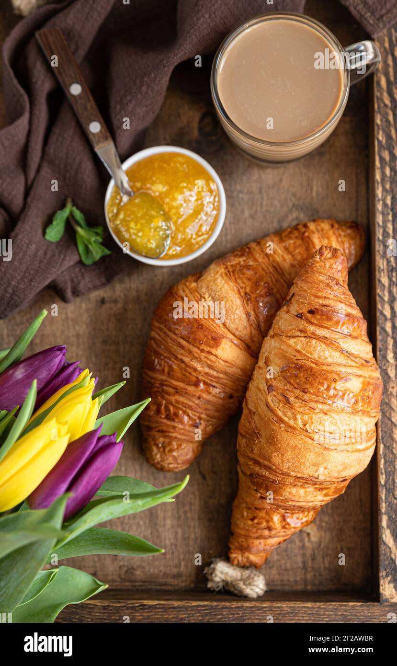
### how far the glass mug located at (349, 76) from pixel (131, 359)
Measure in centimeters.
19.6

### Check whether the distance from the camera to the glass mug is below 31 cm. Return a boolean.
false

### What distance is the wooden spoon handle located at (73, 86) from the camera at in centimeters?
49.5

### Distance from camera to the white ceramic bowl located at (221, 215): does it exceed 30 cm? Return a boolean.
true

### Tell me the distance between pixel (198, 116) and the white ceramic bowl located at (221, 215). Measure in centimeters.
6.9

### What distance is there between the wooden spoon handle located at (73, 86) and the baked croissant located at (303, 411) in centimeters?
21.5

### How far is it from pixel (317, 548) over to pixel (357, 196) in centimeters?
20.1

